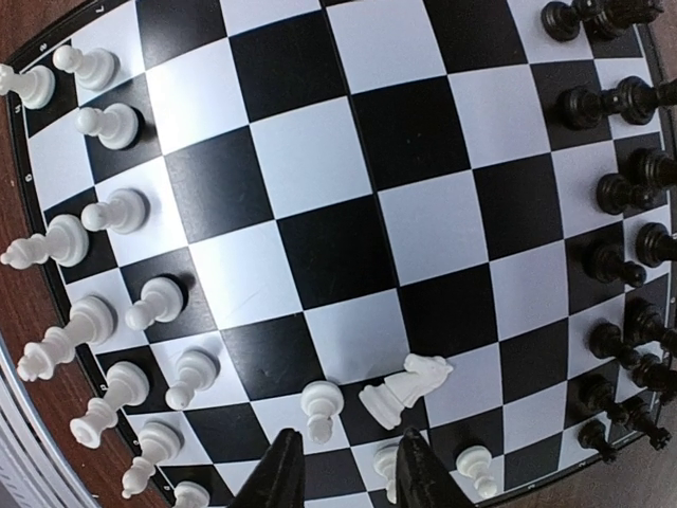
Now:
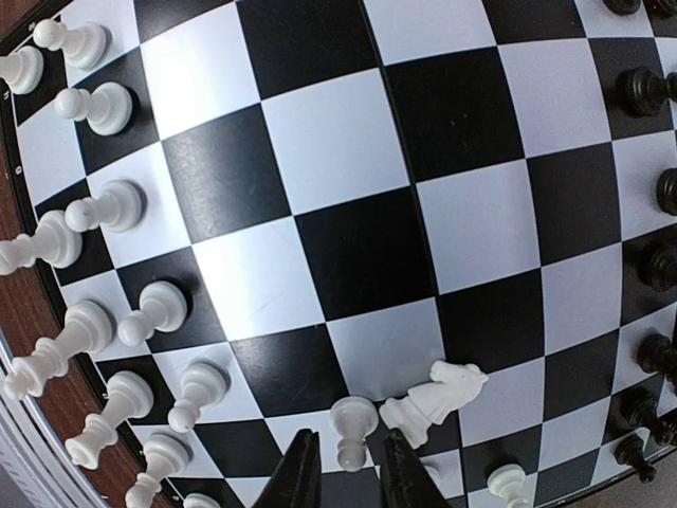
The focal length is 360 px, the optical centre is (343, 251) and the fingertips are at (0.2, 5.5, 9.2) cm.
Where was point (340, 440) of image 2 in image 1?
[312, 419]
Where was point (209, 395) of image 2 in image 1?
[202, 378]
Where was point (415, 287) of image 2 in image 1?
[378, 280]
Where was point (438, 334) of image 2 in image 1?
[401, 321]
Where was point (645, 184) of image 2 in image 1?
[585, 188]
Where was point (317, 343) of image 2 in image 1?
[296, 330]
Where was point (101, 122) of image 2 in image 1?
[111, 137]
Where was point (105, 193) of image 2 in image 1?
[114, 199]
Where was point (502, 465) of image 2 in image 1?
[469, 446]
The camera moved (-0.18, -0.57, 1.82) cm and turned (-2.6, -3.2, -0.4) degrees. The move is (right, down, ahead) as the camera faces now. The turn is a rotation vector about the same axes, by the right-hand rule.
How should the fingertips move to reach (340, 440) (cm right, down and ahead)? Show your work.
Match in image 1: (312, 419)
Lens distortion: too large to triangulate
Depth by eye ≈ 9.1 cm
Right of the camera ≈ -0.1 cm
Down from the camera ≈ 5.3 cm
From the fingertips = (right, down, depth) - fingertips = (-0.1, 5.3, 9.1) - (0.2, 5.5, 9.2) = (-0.3, -0.2, -0.1) cm
Is that point where the fingertips would close? yes
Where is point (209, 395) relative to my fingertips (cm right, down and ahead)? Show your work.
Match in image 1: (202, 378)
Lens distortion: significant, but it mostly cancels in the depth
With the camera's turn undone = (202, 378) rotated by (2.6, 3.2, 0.4) degrees = (226, 357)
Shift in y = 357 - 395 = -38 px
Pixels from centre = 357 - 251 = 106 px
Depth = (focal length × move down - pixels from centre × move ahead) / shift = (360 × (-0.57) - 106 × 1.82) / (-38) = (-205.2 - 192.92) / (-38) = -398.12 / (-38) = 10.5 cm
Right of the camera ≈ -4.4 cm
Down from the camera ≈ 4.7 cm
From the fingertips = (right, down, depth) - fingertips = (-4.4, 4.7, 10.5) - (0.2, 5.5, 9.2) = (-4.6, -0.8, 1.3) cm
Is that point where the fingertips would close? maybe
